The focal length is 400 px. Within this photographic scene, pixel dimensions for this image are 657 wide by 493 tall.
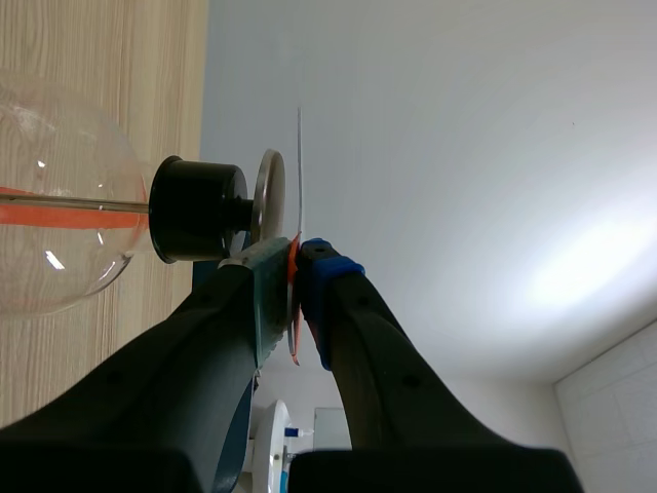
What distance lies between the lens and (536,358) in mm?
2299

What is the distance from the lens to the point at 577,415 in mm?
2359

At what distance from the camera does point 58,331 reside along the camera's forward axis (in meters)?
0.261

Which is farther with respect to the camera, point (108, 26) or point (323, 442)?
point (323, 442)

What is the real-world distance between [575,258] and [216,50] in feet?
4.794

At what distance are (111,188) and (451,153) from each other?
1.170 meters

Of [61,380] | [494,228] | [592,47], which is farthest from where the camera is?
[494,228]

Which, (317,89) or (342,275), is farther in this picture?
(317,89)

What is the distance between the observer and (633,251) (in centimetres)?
150.5

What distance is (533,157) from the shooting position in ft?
3.914

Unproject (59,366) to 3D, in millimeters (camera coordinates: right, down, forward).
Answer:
(-183, 81, 263)

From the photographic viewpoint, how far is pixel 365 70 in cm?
100.5

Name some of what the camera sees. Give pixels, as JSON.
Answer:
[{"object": "disc", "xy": [300, 154]}]

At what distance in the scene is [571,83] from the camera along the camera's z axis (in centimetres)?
101.1

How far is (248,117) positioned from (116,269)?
1.046 metres

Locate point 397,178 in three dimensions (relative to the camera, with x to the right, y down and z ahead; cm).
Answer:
(20.0, -20.8, 127.9)

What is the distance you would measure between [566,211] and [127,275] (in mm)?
1404

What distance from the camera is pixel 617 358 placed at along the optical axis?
6.849 feet
